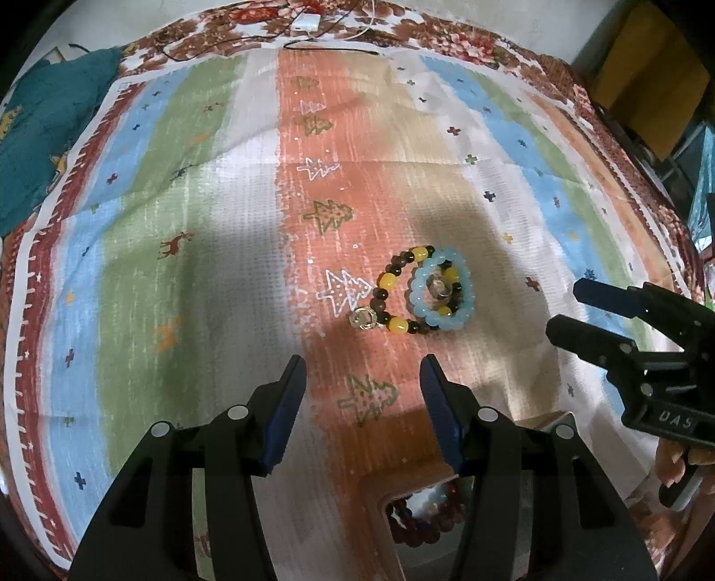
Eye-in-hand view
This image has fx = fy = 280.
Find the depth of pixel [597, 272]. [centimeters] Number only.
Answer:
28.0
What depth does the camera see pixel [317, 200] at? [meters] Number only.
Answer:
0.236
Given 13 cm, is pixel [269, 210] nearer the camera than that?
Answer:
No
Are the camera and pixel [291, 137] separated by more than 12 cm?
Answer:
Yes
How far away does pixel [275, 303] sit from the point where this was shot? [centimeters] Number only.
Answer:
19.5
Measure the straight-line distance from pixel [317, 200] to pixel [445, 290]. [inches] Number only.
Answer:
5.4
